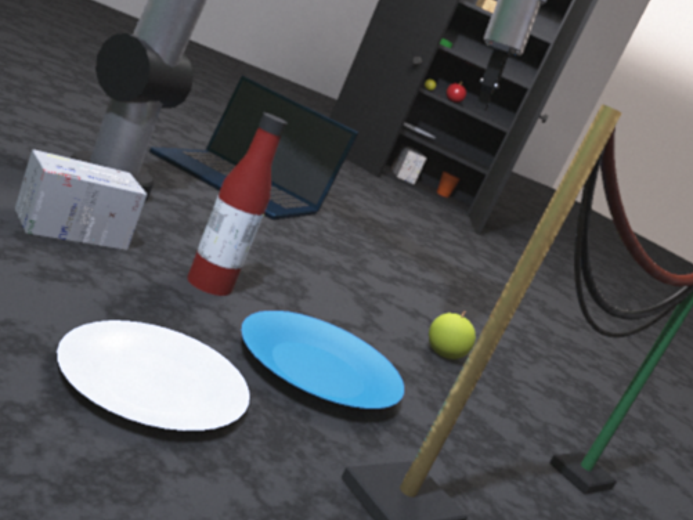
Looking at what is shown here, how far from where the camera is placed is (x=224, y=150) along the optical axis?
61.54 inches

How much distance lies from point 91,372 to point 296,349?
27.3 centimetres

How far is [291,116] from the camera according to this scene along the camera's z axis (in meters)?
1.523

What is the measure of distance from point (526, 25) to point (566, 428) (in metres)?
0.541

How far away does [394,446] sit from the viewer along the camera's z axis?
0.713 metres

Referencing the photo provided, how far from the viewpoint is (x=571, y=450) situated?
0.892 m

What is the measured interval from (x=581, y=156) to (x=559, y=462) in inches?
17.33

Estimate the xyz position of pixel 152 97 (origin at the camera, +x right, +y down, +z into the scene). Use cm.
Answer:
(-28.0, -23.5, 102.2)

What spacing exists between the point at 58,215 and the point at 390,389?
1.444ft

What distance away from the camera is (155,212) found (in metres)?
1.081

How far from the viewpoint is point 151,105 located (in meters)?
1.038

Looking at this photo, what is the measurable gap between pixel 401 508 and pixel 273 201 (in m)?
0.898

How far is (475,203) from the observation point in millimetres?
2390

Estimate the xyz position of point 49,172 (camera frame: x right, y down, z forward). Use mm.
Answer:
(-337, -99, 805)

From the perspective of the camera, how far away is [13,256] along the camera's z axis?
757 mm

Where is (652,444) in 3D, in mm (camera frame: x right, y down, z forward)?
(470, 284, 1039)

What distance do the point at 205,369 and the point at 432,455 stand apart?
9.36 inches

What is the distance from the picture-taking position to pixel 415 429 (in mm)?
766
